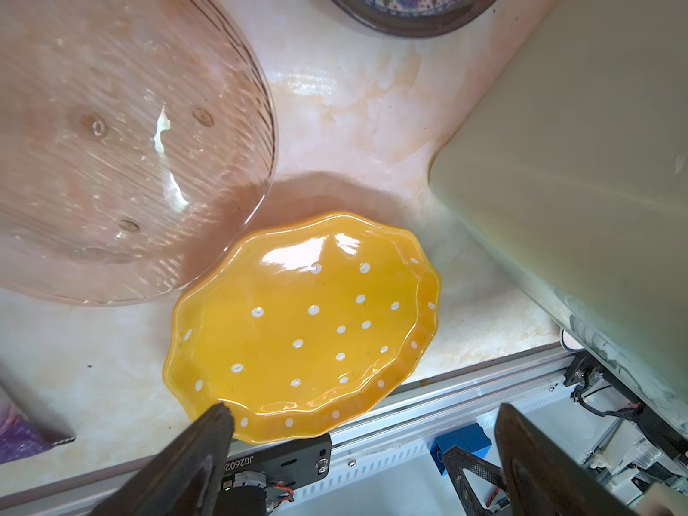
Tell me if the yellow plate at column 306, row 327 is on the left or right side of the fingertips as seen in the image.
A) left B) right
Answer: A) left
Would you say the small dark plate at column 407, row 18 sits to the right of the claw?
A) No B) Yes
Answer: B) Yes
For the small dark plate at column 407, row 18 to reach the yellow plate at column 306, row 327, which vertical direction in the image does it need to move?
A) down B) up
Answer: A) down
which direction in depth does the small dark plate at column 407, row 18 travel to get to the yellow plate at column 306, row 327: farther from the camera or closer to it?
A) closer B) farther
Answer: B) farther
